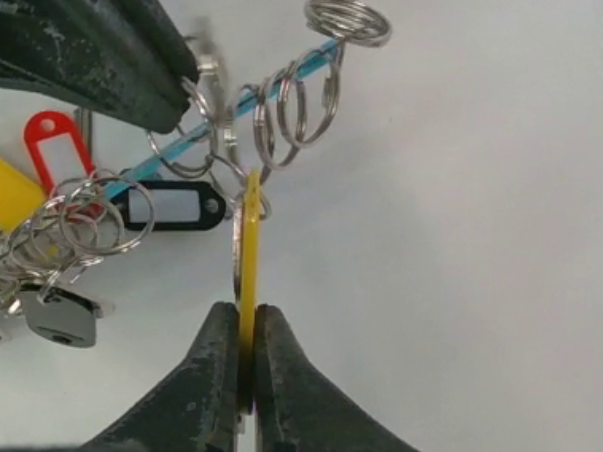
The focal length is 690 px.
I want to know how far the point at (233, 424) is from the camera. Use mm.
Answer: 83 mm
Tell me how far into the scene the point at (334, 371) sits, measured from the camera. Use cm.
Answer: 31.5 cm
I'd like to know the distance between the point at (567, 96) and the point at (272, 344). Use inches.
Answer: 14.4 in
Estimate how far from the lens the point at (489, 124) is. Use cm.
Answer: 39.3 cm
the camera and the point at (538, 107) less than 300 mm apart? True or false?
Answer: false
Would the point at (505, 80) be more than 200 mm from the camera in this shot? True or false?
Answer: true
